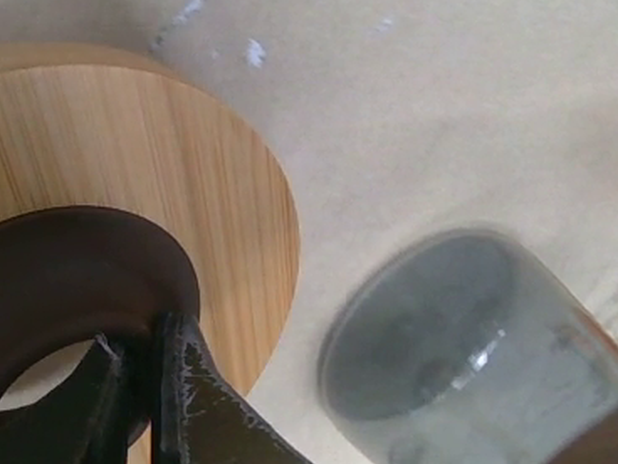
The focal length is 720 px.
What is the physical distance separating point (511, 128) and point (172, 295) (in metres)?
0.143

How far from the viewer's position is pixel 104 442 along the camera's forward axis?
85 mm

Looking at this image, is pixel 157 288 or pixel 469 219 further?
pixel 469 219

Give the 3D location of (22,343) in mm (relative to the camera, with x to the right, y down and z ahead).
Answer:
(-47, 18, 113)

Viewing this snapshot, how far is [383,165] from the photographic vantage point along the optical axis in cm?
21.8

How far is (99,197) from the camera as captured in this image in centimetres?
12.3

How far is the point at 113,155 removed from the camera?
120 mm

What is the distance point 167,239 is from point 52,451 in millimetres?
61

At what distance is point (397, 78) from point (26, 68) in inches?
4.73

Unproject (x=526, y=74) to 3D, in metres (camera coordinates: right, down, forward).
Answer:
(0.065, -0.048, 0.230)

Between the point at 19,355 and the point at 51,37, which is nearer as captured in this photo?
the point at 19,355

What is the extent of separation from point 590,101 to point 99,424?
21.3 centimetres

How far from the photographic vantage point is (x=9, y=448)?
3.08 inches

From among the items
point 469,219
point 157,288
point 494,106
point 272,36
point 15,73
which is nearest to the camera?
point 15,73

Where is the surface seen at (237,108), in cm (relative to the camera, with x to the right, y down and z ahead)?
(-1.8, -3.1, 18.0)

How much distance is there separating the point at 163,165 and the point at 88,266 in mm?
23

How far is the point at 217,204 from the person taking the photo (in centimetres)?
14.1

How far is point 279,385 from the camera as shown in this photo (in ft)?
0.803

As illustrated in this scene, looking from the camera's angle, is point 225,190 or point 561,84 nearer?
point 225,190

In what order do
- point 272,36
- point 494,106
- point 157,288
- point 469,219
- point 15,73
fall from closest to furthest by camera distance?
point 15,73 < point 157,288 < point 272,36 < point 494,106 < point 469,219

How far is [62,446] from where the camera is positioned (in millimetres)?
80

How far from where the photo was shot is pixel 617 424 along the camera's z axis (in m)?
0.195

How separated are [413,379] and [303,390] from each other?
0.037 m
